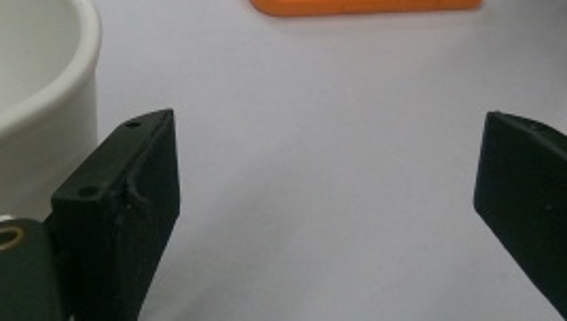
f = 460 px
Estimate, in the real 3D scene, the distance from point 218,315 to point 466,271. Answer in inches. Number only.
3.7
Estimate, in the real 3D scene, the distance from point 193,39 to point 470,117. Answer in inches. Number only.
5.5
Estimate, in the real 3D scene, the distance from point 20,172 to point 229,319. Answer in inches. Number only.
3.6
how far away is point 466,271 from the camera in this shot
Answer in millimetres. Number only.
177
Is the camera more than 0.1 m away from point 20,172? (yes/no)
no
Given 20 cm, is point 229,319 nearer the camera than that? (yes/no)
yes
